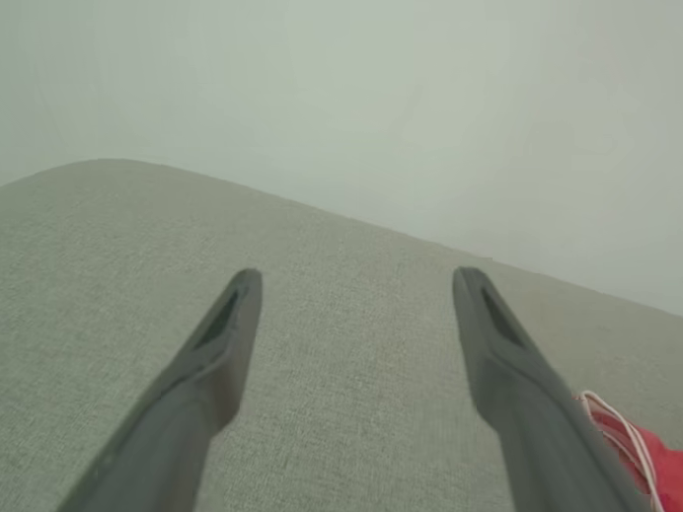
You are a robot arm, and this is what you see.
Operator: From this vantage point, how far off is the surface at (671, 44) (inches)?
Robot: About 22.1 inches
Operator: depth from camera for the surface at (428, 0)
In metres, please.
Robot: About 0.581 metres
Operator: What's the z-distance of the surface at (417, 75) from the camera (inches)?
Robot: About 24.2 inches
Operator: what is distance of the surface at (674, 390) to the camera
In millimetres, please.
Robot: About 351 millimetres
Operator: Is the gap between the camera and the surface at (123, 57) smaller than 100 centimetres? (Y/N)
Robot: Y
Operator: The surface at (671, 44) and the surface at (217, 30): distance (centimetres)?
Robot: About 56.3 centimetres
